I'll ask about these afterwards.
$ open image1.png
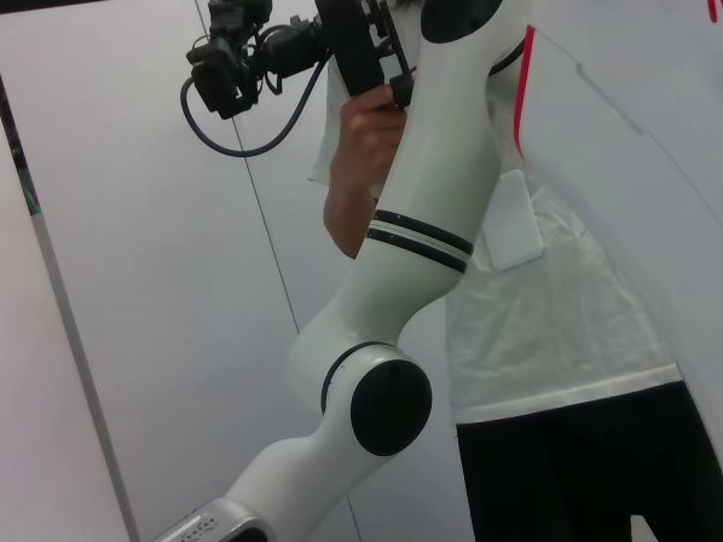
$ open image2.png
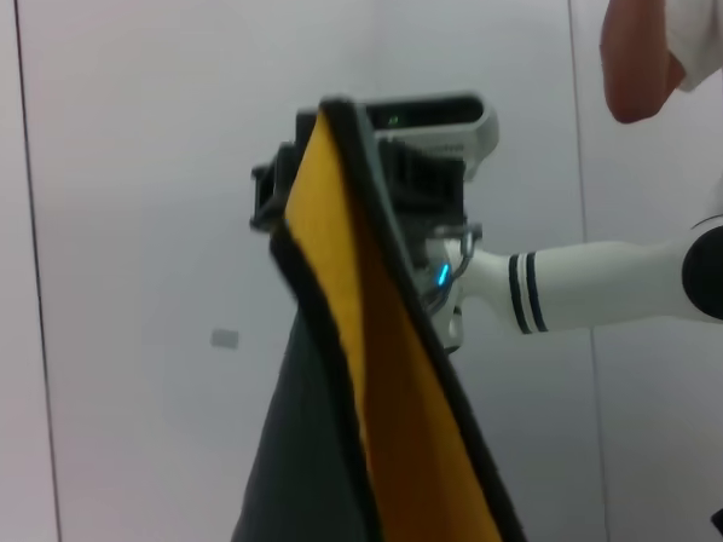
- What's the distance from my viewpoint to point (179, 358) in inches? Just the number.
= 32.2
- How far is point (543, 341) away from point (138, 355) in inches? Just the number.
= 34.8
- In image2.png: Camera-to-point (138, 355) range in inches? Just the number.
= 32.0
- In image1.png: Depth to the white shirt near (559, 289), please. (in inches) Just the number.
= 34.3
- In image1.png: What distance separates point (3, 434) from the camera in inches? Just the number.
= 28.8
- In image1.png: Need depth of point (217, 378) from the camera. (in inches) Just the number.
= 56.2
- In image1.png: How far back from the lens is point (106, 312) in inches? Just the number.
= 53.5
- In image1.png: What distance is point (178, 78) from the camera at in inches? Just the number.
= 58.9
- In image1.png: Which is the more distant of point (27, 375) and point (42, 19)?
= point (42, 19)
